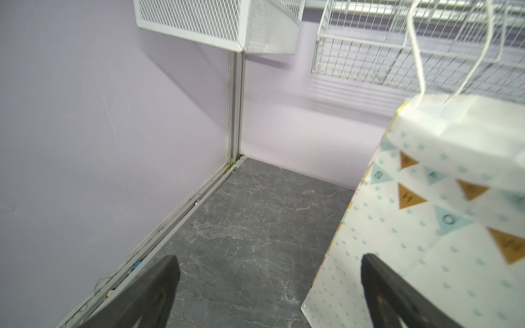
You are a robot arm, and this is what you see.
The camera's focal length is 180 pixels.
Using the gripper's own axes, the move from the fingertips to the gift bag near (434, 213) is 0.102 metres to the right, 0.012 metres up and 0.024 metres forward.
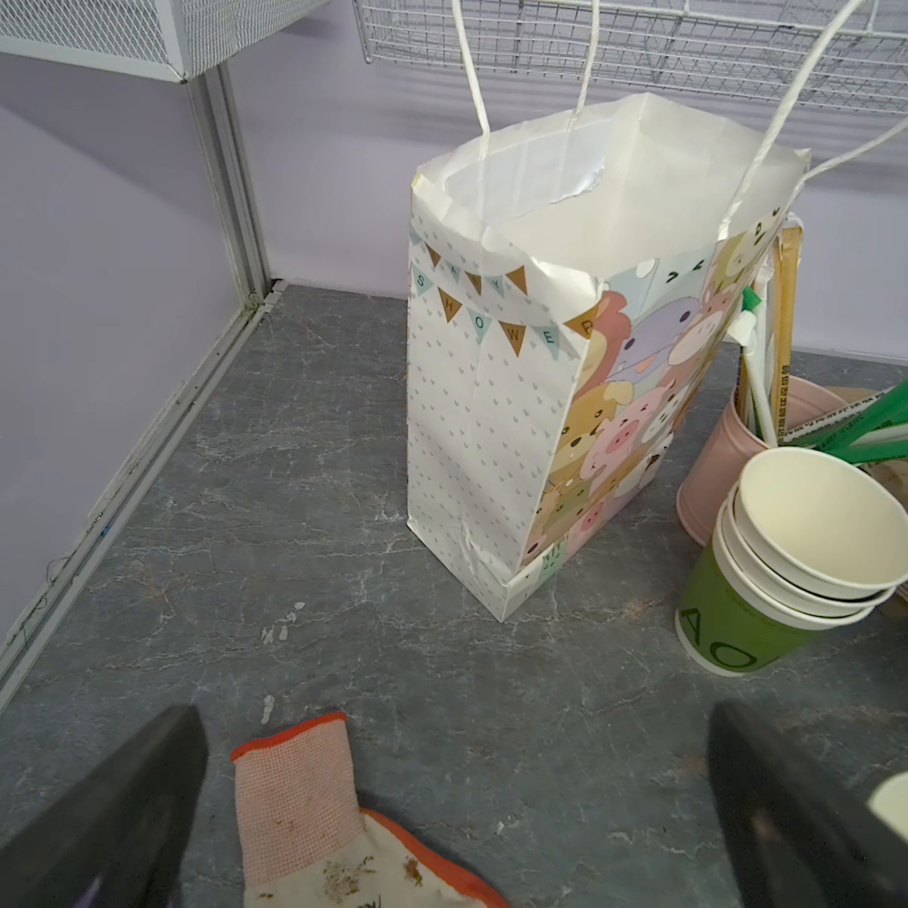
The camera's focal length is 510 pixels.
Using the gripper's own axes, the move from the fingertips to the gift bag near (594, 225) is 0.116 metres to the right, 0.054 metres up and 0.354 metres forward.
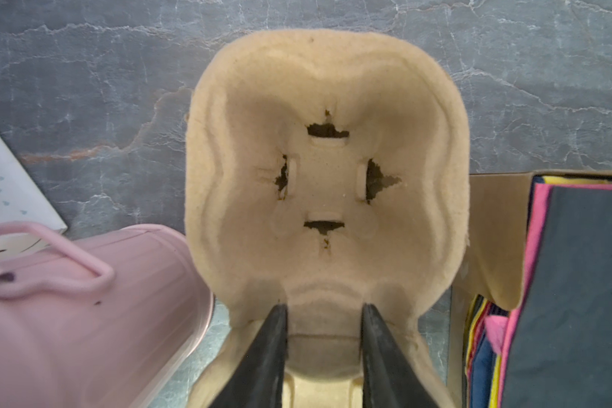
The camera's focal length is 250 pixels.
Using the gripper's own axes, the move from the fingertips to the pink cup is 0.086 metres to the left, 0.005 metres up and 0.003 metres back.
